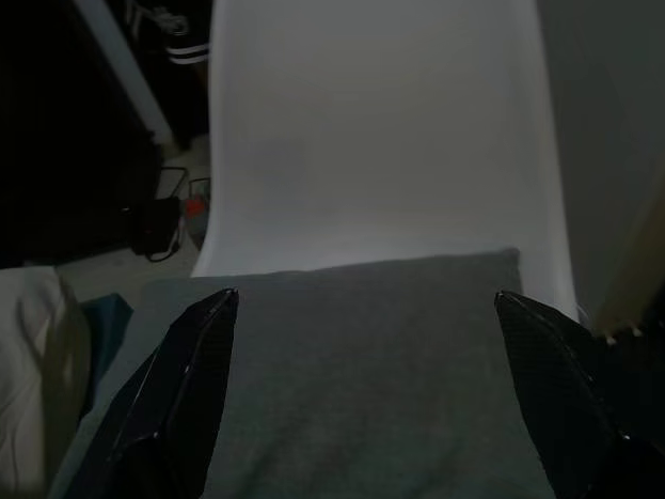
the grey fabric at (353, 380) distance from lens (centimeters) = 32.7
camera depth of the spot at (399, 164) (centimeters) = 48.8
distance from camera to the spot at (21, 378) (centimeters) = 60.6
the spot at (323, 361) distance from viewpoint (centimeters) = 33.8
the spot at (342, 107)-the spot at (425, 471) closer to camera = spot at (425, 471)
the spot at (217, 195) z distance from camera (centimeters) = 55.3
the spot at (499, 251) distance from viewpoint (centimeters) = 44.6
